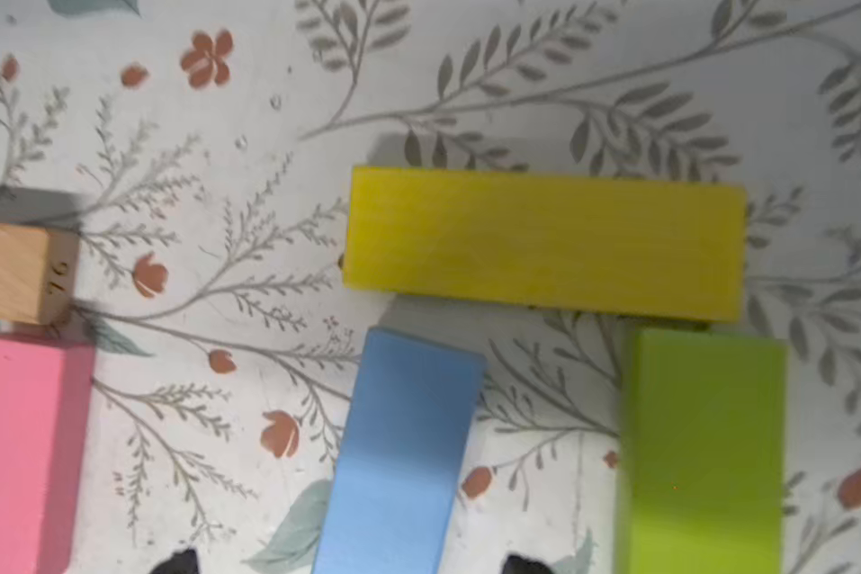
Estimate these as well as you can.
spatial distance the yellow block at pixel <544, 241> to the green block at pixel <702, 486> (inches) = 2.3
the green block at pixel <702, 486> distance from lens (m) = 0.130
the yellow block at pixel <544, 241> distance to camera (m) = 0.141
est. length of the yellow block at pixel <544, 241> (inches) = 3.5
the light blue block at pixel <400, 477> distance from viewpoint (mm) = 142
